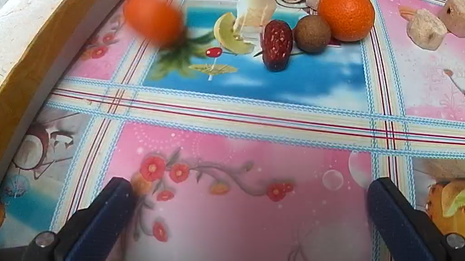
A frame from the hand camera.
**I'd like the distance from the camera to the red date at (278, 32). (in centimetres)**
14.3 centimetres

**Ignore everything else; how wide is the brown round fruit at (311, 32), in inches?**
0.8 inches

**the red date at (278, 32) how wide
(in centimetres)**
1.6 centimetres

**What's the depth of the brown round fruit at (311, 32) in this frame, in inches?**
5.7 inches

